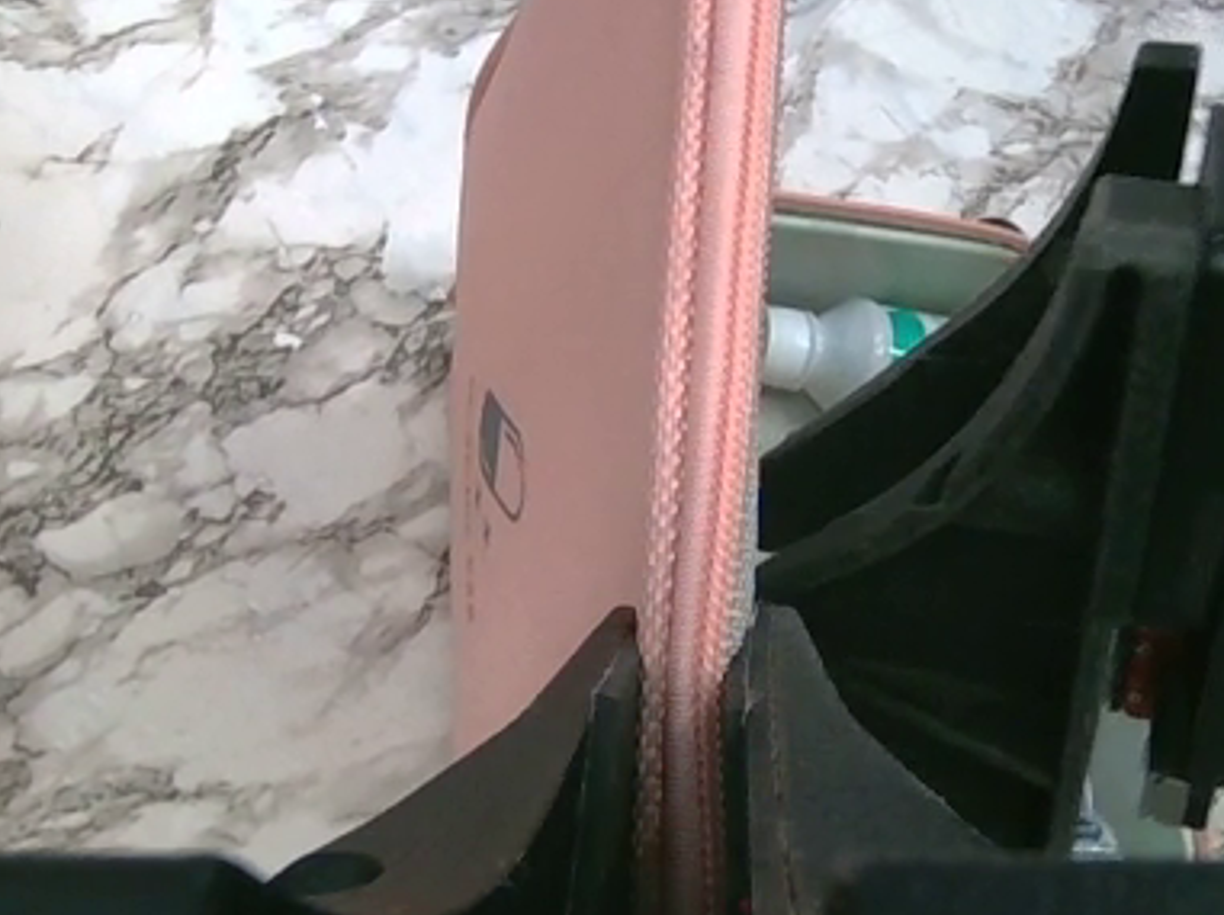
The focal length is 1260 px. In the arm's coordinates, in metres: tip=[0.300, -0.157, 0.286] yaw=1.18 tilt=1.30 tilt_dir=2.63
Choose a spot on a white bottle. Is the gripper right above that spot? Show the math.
White bottle: pixel (833, 351)
Going straight down, the gripper lands at: (366, 860)
Offset right in the image: about 0.137 m
Offset up in the image: about 0.177 m
Image right, in the arm's axes = (cos(yaw), sin(yaw)) = (cos(1.18), sin(1.18)) = (0.381, 0.925)
Image up, in the arm's axes = (-sin(yaw), cos(yaw)) = (-0.925, 0.381)
Move = offset right * image right + offset up * image up = 0.137 * (0.381, 0.925) + 0.177 * (-0.925, 0.381) = (-0.112, 0.194) m
Goal = tip + move = (0.300, -0.157) + (-0.112, 0.194) = (0.188, 0.037) m
Distance to move = sqrt((-0.112)^2 + 0.194^2) = 0.224 m
Lined up (within 0.02 m)? 0.224 >= 0.02, so no
